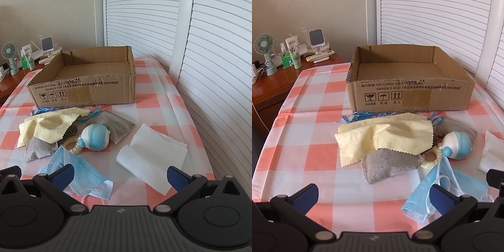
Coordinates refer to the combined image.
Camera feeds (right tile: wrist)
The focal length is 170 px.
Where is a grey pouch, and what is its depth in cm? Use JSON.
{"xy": [387, 167], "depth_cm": 23.7}
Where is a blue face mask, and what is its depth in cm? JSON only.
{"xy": [418, 199], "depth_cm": 19.5}
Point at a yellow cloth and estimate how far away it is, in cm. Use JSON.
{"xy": [387, 135], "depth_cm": 25.0}
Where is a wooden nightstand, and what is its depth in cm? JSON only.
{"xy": [269, 88], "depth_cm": 57.1}
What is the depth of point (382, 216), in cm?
21.1
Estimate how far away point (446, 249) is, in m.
0.048
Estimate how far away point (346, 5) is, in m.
0.743
